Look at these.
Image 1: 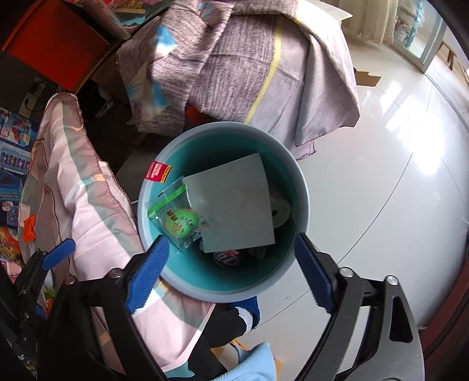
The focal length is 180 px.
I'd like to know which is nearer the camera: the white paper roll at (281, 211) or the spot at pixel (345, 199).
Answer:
the white paper roll at (281, 211)
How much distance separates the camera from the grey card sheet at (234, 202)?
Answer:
25.8 cm
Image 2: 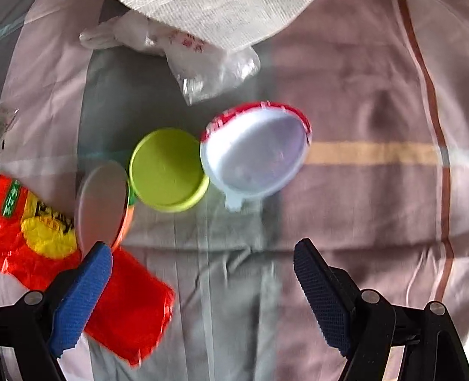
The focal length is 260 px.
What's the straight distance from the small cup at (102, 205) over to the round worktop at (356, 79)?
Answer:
20.9 cm
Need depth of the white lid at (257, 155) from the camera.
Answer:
16.5 cm
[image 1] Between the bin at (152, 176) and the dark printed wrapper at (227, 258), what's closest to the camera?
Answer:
the bin
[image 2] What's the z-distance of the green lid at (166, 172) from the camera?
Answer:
17.1 cm
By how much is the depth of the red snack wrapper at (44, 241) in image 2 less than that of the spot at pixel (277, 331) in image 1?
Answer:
34.8 cm
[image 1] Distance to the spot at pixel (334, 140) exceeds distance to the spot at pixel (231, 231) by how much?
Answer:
36.3 cm
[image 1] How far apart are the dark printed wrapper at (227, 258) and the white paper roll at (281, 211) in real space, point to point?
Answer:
12.2 cm
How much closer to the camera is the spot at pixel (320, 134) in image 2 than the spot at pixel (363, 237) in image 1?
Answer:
34.6 cm
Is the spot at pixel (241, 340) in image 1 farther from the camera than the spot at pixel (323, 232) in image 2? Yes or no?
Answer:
yes
